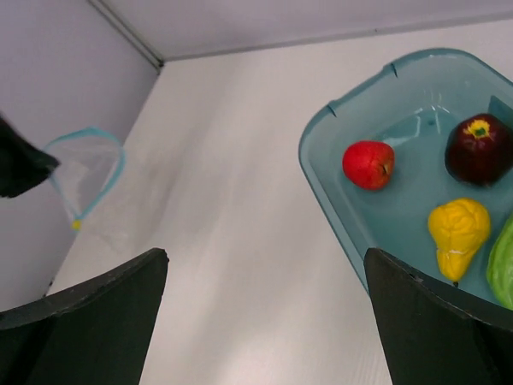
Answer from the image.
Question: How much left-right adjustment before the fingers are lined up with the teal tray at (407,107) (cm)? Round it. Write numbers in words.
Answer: twenty centimetres to the right

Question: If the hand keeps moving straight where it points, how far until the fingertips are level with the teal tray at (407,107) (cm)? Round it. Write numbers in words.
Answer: thirty-four centimetres

